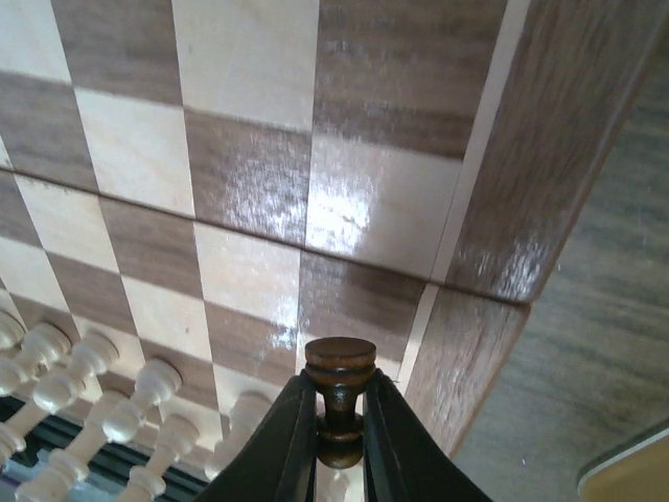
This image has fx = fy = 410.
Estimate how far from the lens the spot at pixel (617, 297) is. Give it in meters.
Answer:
Estimated at 0.109m.
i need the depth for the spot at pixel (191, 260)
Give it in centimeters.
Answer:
I'd estimate 11.6cm.
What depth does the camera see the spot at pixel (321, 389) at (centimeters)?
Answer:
Estimated at 8.8cm.
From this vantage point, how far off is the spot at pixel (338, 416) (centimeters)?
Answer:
I'd estimate 8.9cm.
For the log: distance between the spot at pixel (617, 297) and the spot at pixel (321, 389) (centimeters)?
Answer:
approx 8.4cm
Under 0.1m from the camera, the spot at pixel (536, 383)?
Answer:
no
